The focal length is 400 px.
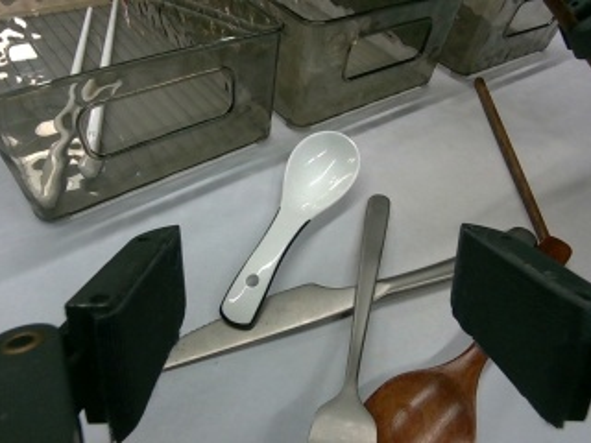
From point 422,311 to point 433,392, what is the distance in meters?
0.05

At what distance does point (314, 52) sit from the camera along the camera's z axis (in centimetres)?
23.7

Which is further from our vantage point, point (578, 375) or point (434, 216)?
point (434, 216)

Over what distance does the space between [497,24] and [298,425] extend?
339mm

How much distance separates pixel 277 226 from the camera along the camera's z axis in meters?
0.21

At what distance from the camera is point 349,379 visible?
0.16 m

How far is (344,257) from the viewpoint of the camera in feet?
0.70

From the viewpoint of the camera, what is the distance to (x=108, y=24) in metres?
0.35

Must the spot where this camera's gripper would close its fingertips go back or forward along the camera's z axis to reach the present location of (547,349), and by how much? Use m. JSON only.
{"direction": "back", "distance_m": 0.041}

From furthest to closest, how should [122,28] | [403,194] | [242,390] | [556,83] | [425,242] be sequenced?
[556,83], [122,28], [403,194], [425,242], [242,390]

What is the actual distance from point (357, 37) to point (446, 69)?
0.514 ft

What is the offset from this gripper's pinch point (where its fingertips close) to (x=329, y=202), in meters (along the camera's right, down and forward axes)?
(0.011, -0.017, 0.114)

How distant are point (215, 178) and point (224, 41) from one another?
7.9cm

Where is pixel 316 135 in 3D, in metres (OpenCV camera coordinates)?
(0.013, -0.053, 0.248)

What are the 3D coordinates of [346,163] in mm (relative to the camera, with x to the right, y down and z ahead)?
(31, -35, 242)

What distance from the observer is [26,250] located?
0.639 ft

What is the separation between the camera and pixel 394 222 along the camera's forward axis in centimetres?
23.6

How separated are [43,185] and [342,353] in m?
0.16

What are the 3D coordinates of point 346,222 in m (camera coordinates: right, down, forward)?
(0.029, 0.001, 0.231)

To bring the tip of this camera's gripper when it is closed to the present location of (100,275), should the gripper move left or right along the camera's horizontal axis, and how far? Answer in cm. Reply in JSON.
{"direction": "left", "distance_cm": 4.4}

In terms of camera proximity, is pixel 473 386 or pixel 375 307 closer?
pixel 473 386

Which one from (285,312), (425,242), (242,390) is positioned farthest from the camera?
(425,242)

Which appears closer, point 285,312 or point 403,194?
point 285,312

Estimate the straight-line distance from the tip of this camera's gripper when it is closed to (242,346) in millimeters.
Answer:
84

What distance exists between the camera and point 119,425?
0.07 m

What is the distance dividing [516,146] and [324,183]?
16.7 centimetres

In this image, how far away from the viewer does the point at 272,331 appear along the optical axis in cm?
18.0
